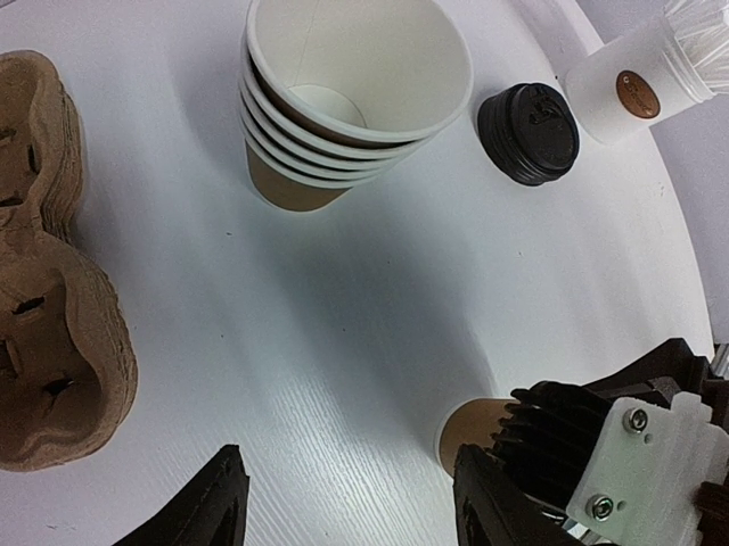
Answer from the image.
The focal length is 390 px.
Prompt: Which way should the camera pan to bring the black lid to the middle of the frame: left or right? Return JSON.
Response: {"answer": "right"}

Prompt: The black lid never gets reached by a sideways scan starting at the image centre if the scan goes which way, left or right? Return JSON.
Response: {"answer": "left"}

